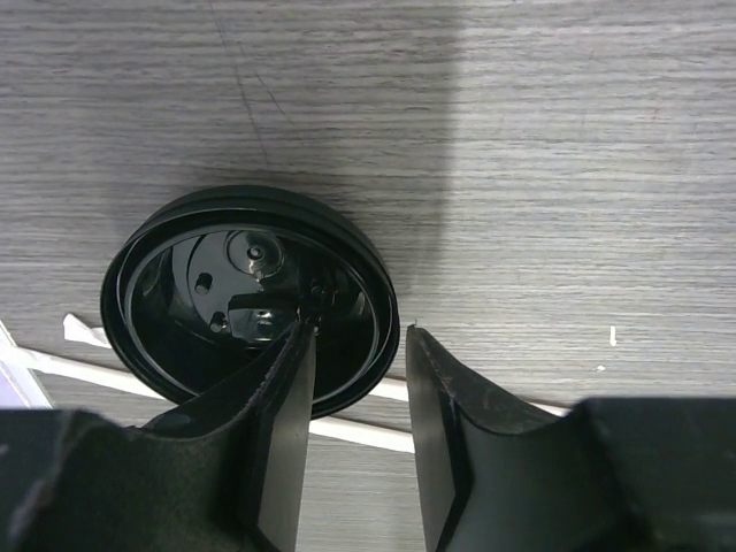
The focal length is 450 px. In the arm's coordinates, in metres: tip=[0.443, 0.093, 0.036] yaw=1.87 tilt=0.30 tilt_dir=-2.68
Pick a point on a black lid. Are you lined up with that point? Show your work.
Black lid: pixel (248, 299)
Where the gripper would land: (359, 326)
Error right in the picture ≈ -0.037 m
Error up in the picture ≈ 0.010 m
Picture right, in the arm's axes = (cos(yaw), sin(yaw)) = (cos(1.87), sin(1.87)) = (-0.295, 0.956)
Picture up, in the arm's axes = (-sin(yaw), cos(yaw)) = (-0.956, -0.295)
Move = error right × picture right + error up × picture up = -0.037 × (-0.295, 0.956) + 0.010 × (-0.956, -0.295) = (0.001, -0.038) m
New position = tip + move = (0.443, 0.093) + (0.001, -0.038) = (0.444, 0.055) m
Distance to move = √(0.001² + (-0.038)²) = 0.038 m
Lined up (within 0.02 m)? 0.038 ≥ 0.02, so no
